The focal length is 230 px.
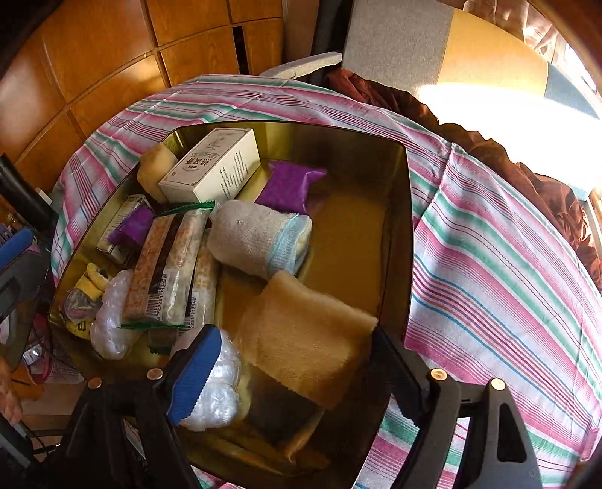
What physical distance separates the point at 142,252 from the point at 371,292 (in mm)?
181

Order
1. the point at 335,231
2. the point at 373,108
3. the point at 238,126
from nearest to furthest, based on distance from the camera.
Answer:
the point at 335,231, the point at 238,126, the point at 373,108

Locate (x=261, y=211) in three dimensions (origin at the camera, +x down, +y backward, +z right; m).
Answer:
(-0.036, -0.160, -0.025)

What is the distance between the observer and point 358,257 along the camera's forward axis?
0.603 feet

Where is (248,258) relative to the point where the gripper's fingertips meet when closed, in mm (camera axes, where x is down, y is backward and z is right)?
(-40, -22, -33)

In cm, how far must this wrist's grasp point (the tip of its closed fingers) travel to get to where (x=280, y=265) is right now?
4.1

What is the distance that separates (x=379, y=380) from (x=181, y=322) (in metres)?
0.120

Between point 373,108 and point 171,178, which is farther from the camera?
point 373,108

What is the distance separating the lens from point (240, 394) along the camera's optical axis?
5.55 inches

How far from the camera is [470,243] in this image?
0.187 m

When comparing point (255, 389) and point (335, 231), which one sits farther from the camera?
point (335, 231)

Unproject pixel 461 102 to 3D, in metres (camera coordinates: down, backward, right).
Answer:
(-0.543, -0.486, 0.559)

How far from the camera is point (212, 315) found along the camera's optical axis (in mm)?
152

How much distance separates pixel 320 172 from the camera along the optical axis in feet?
0.650

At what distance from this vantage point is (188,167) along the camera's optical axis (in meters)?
0.181

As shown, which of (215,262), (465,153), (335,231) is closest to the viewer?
(215,262)

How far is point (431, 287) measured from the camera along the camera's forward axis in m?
0.175

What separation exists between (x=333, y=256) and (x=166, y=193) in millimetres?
160

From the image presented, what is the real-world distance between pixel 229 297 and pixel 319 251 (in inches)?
3.18

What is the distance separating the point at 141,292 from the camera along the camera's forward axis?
13.0 centimetres

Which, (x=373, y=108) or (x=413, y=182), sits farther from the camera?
(x=373, y=108)

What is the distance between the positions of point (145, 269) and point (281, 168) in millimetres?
141

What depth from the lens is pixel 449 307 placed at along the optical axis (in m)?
0.159

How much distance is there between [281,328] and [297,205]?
10.7 centimetres

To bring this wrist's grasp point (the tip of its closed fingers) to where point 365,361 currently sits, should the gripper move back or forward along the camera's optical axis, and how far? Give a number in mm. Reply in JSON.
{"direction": "back", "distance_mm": 25}

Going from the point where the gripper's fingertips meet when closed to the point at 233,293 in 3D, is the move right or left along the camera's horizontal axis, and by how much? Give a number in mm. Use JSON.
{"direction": "left", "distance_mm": 51}

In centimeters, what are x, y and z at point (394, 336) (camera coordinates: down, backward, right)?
(3.3, -9.3, 4.4)
